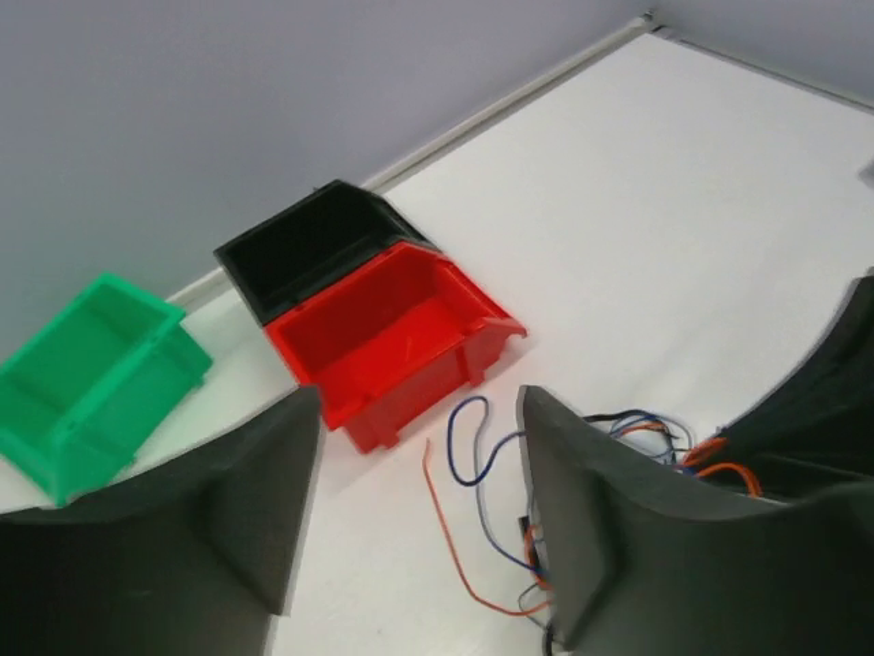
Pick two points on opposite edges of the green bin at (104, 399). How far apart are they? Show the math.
Physical size ≈ 18.5 cm
Opposite edges: (17, 463), (174, 306)
Size in the image = √((174 − 17)² + (463 − 306)²) = 222 px
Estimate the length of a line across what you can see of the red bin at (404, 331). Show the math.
Physical size ≈ 12.8 cm
Opposite edges: (355, 271), (440, 398)
Size in the image = √((440 − 355)² + (398 − 271)²) = 153 px
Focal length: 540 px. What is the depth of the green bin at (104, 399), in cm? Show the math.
Depth = focal length × physical size ÷ size in the image = 540 × 18.5 ÷ 222 = 45.0 cm
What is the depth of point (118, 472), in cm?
46.5
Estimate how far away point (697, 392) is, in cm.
42.3
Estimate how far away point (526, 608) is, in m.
0.36
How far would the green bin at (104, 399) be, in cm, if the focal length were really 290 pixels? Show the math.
Depth = focal length × physical size ÷ size in the image = 290 × 18.5 ÷ 222 = 24.2 cm
